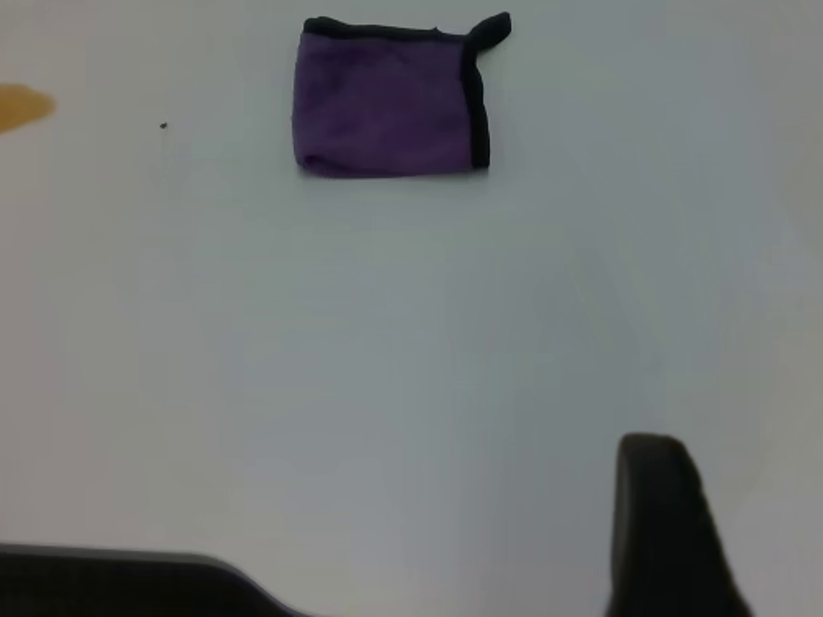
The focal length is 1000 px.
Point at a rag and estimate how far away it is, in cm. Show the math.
Location: (393, 98)
Edge pixels: (293, 98), (481, 95)
Size in pixels = √((481 - 293)² + (98 - 95)²) = 188 px
Physical size ≈ 11.0 cm
Depth = focal length × physical size / size in pixels = 1000 × 11.0 / 188 = 58.5 cm
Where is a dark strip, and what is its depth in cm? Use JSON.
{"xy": [78, 586], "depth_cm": 45.0}
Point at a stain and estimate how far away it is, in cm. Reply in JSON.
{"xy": [4, 111], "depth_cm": 59.2}
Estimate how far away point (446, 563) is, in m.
0.460
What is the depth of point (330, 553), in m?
0.461
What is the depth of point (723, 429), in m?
0.499
